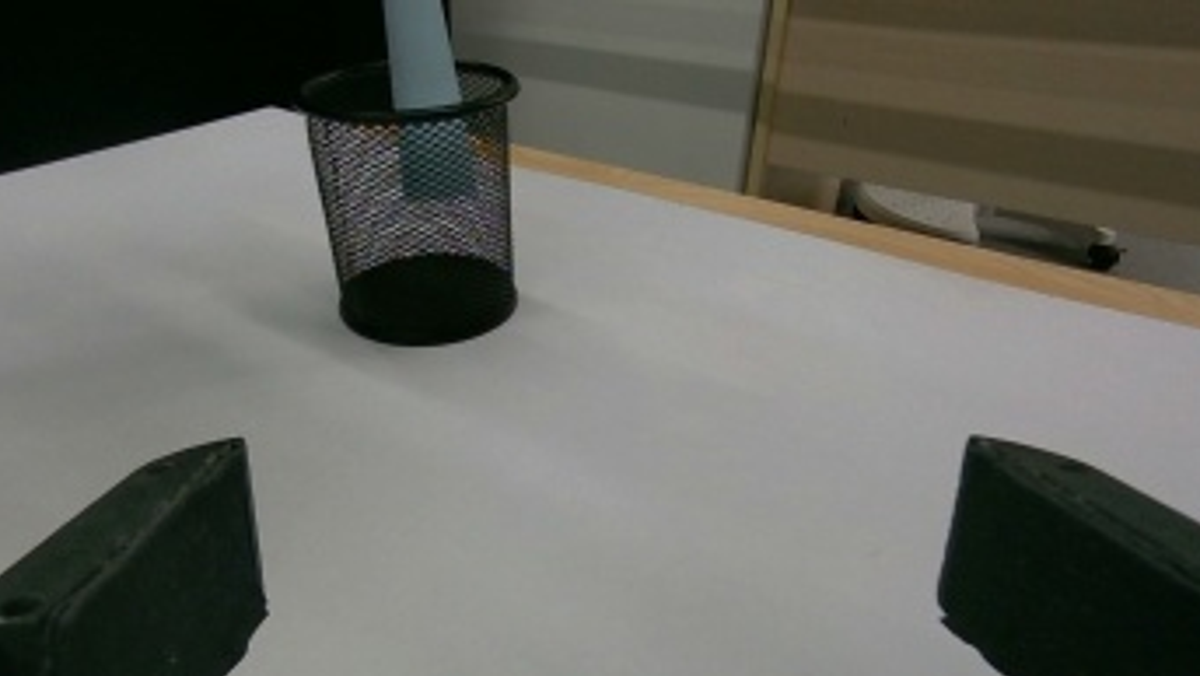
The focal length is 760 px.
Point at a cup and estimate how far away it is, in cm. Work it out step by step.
Position in the image: (414, 229)
Opposite edges: (409, 110), (409, 345)
Apparent size = 345 - 110 = 235 px
Actual size ~ 9.6 cm
Depth = focal length * actual size / apparent size = 760 * 9.6 / 235 = 31.0 cm
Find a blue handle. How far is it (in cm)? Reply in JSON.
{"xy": [418, 71], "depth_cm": 31.4}
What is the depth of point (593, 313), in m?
0.352
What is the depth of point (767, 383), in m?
0.303
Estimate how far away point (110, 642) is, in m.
0.061
